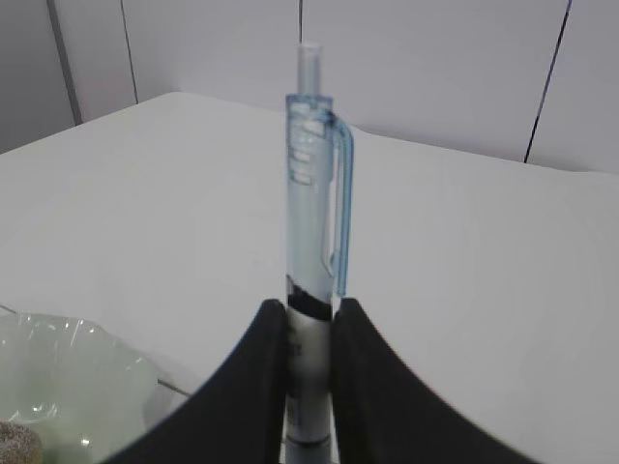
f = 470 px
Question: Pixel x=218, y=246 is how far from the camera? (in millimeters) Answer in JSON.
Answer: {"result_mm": 515}

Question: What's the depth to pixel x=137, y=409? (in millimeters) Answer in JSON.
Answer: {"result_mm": 281}

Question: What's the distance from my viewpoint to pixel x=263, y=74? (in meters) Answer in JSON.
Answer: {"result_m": 0.895}

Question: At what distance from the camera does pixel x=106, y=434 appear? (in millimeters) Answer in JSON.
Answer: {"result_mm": 301}

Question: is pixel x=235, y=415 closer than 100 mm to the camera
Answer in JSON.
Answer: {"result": true}

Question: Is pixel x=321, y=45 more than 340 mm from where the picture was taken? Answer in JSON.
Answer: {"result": true}

